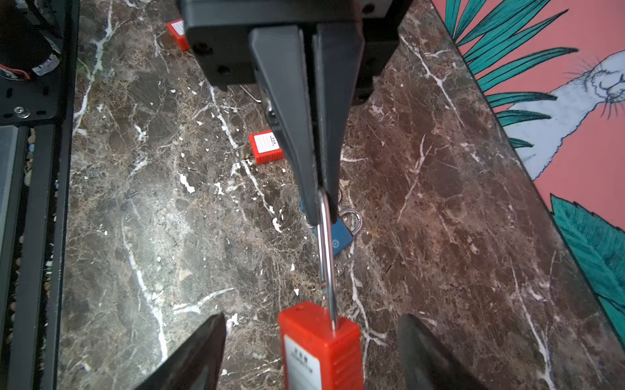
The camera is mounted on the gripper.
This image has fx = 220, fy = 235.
What's the distance to point <435, 82> from the camera position?
A) 0.440 metres B) 0.844 metres C) 0.229 metres
A

I need the depth offset of point <403, 258> relative to point <252, 32>, please.
A) 0.111 metres B) 0.230 metres
B

Does point <516, 161> lie beyond 0.98 metres of the camera?
A) Yes B) No
B

Please determine how far apart point <340, 355> and point <218, 62> are.
A) 0.287 metres B) 0.628 metres C) 0.131 metres D) 1.375 metres
C

